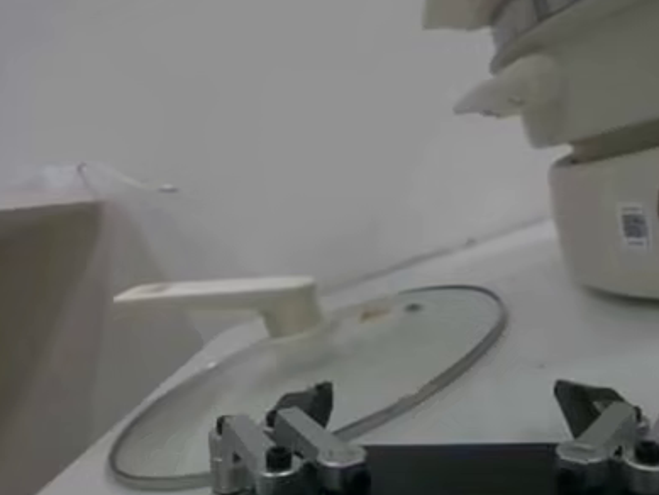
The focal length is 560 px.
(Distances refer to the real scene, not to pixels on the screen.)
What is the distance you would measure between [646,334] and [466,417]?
4.03 inches

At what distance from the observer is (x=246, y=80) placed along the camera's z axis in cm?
70.7

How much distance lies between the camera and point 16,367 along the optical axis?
82.3 centimetres

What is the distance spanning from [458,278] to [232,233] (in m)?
0.323

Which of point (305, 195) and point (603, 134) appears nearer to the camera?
point (603, 134)

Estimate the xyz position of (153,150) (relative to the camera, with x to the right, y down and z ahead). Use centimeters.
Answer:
(-21.6, -12.1, 74.2)

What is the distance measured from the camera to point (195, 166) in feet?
2.415

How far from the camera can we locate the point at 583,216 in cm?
31.3

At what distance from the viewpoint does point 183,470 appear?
318 millimetres

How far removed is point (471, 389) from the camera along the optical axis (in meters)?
0.284

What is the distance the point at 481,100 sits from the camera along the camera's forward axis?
0.328 m

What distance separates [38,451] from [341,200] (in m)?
0.559

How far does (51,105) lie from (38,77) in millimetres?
37

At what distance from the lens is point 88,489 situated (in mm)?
353

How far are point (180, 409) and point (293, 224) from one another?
32.8 cm

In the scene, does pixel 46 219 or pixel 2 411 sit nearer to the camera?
pixel 46 219

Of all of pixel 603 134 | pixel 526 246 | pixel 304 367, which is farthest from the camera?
pixel 526 246

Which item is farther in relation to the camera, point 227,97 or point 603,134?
point 227,97

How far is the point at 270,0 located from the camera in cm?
68.6

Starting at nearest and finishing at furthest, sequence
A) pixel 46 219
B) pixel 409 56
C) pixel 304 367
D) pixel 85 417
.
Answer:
pixel 304 367 < pixel 409 56 < pixel 46 219 < pixel 85 417

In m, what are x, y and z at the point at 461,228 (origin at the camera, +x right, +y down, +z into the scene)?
(0.168, -0.024, 0.690)

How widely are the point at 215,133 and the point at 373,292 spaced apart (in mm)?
286

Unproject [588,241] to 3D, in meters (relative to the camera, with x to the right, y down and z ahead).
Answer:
(0.155, -0.004, 0.314)
